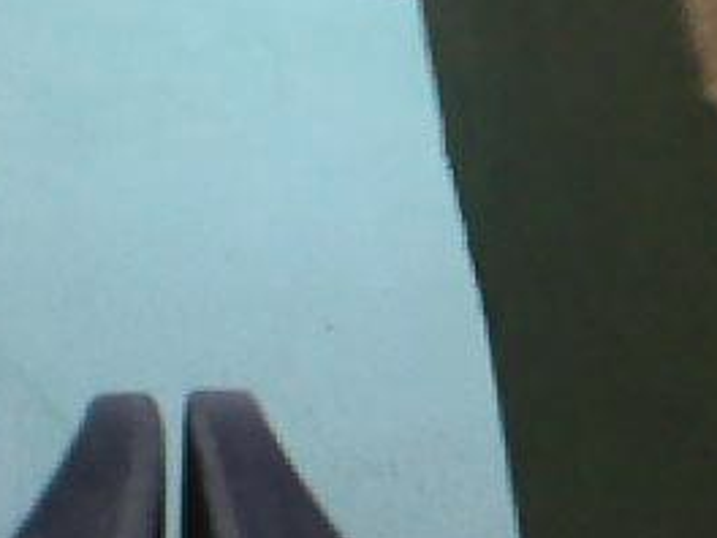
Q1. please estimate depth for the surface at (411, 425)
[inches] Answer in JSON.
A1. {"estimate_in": 20.9}

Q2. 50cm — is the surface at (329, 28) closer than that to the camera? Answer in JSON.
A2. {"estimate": false}

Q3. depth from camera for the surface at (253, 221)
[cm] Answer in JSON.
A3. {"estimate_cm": 56.0}

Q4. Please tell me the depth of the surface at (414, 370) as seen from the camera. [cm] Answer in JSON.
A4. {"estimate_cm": 54.8}

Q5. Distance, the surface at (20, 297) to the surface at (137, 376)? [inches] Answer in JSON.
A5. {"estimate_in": 2.0}

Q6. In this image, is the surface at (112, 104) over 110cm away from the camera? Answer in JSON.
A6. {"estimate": false}

